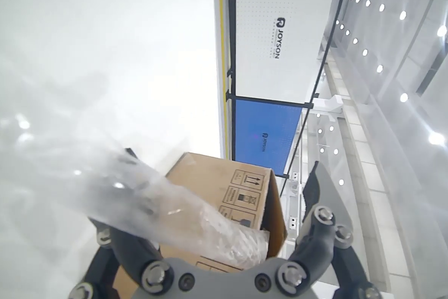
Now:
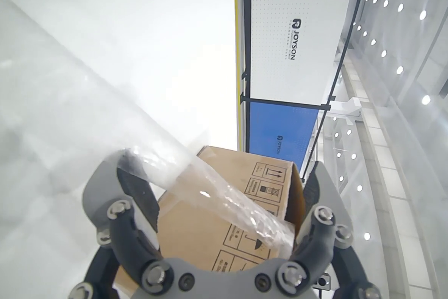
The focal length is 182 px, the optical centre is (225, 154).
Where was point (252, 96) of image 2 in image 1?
[237, 93]
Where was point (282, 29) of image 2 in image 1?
[266, 27]
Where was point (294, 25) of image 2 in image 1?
[278, 24]
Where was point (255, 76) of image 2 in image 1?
[240, 73]
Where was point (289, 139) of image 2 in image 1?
[274, 136]
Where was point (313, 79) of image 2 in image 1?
[296, 77]
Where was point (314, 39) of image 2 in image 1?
[298, 38]
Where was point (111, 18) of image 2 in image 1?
[77, 36]
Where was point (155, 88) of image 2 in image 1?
[129, 101]
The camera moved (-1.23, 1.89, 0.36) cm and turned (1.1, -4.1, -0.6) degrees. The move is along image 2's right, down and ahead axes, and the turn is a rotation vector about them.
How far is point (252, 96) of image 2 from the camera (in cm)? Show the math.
Same point in image 1: (237, 93)
Lens distortion: small
Corrected for the turn = (237, 93) rotated by (-1.1, 4.1, 0.6) degrees = (251, 97)
Parallax in x = 251 − 252 = -1 px, too small to triangulate
Depth by eye ≈ 248.0 cm
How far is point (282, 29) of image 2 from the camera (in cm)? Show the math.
Same point in image 1: (266, 27)
Lens distortion: small
Corrected for the turn = (266, 27) rotated by (-1.1, 4.1, 0.6) degrees = (281, 30)
Parallax in x = 281 − 282 = -1 px, too small to triangulate
Depth by eye ≈ 184.9 cm
